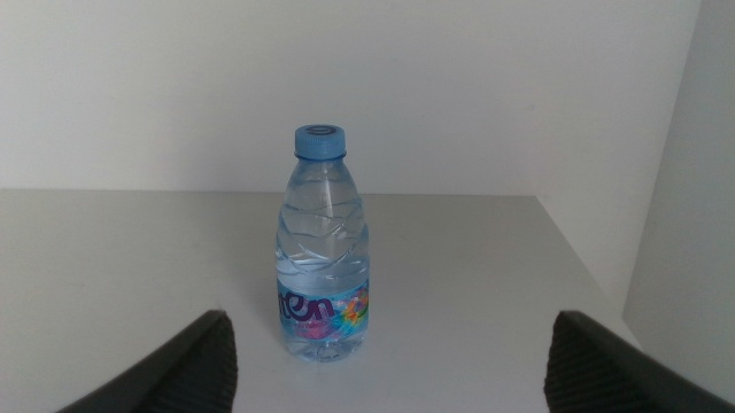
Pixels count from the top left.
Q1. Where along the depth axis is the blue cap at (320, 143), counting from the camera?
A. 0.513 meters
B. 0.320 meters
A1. B. 0.320 meters

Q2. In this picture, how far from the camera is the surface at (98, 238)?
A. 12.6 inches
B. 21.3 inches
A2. B. 21.3 inches

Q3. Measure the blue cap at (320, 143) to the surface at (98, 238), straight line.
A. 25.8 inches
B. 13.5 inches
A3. B. 13.5 inches

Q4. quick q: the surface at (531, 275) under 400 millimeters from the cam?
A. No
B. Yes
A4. A. No

